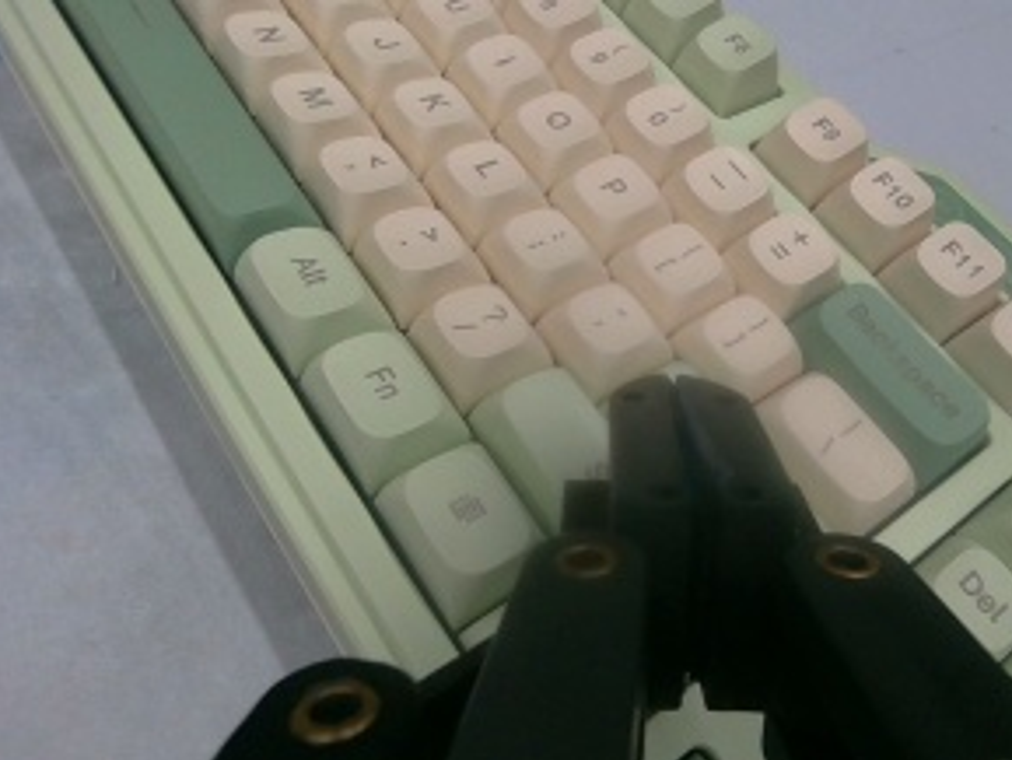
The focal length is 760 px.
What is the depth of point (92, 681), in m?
0.11
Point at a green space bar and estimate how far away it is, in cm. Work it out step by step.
Pixel: (218, 162)
Opposite edges: (145, 140), (229, 88)
Span in pixels = √((229 - 145)² + (140 - 88)²) = 99 px
Real span ≈ 1.7 cm
Distance = focal length · real span / span in pixels = 760 · 1.7 / 99 = 13.1 cm
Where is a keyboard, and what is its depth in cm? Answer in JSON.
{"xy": [467, 208], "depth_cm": 13.3}
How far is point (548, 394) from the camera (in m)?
0.12
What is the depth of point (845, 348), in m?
0.13
